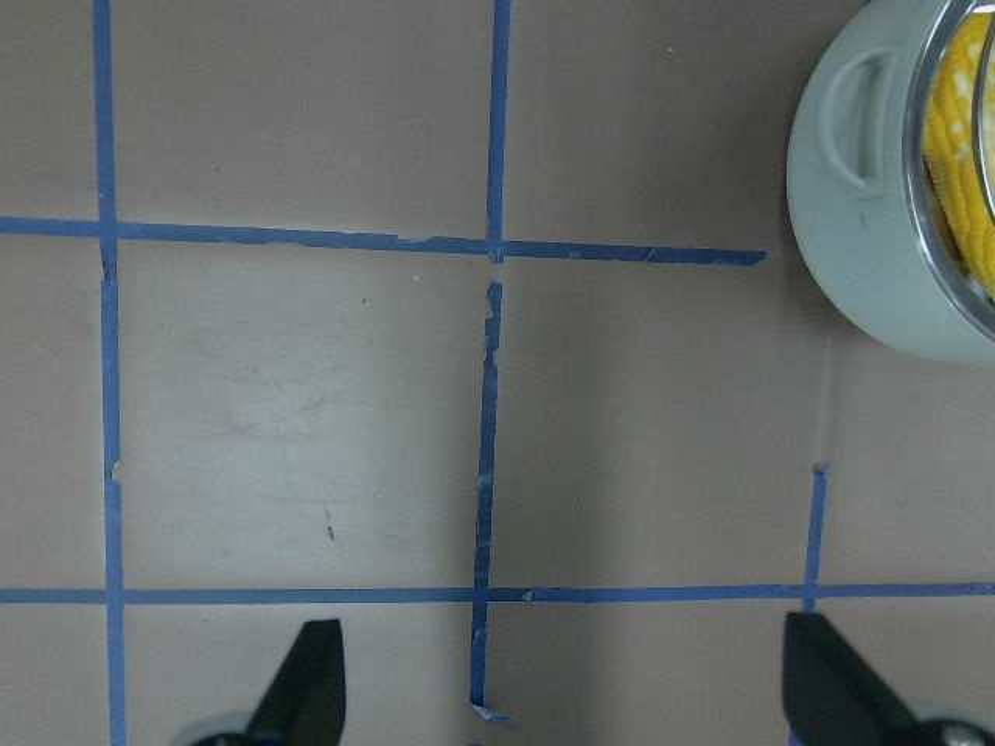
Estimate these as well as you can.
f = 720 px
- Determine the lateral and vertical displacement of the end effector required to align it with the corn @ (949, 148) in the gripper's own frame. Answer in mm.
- right 238 mm, up 157 mm
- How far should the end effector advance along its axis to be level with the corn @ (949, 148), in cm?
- ~26.7 cm
